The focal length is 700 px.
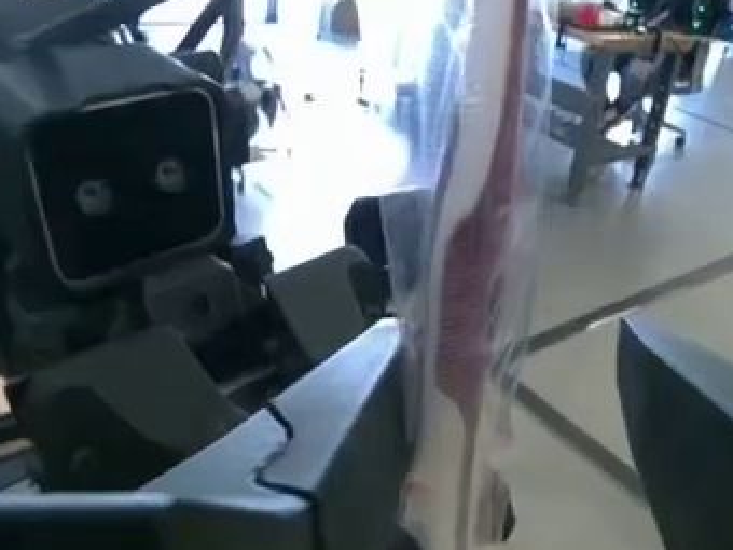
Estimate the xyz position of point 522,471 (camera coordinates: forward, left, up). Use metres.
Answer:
(1.842, -0.413, -0.514)

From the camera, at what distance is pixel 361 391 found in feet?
0.263

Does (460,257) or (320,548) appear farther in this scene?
(460,257)

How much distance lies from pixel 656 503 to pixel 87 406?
0.102 m

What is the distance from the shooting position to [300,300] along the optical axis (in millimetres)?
165

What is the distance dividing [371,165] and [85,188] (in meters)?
3.507

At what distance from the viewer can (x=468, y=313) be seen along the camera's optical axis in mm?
88

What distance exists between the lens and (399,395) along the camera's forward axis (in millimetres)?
94

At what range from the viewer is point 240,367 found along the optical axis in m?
0.180

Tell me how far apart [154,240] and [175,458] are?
6.3 cm

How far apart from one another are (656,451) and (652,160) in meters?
4.032

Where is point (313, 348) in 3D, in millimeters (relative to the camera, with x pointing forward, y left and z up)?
(160, 11, -16)

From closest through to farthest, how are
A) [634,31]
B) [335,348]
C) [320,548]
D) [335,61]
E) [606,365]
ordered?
[320,548] < [335,348] < [606,365] < [634,31] < [335,61]

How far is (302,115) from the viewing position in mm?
4123

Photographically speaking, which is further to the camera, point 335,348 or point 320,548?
point 335,348

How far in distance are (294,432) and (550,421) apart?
6.759 ft

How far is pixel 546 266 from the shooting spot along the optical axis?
9.266 ft

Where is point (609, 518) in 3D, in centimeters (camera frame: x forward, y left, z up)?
(172.1, -60.5, -60.7)

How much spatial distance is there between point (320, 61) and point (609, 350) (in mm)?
3032

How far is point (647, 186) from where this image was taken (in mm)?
3667

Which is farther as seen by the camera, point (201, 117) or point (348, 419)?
point (201, 117)

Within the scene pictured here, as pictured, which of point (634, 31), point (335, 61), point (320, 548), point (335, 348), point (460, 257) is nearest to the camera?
point (320, 548)

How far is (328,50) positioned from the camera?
15.465 ft
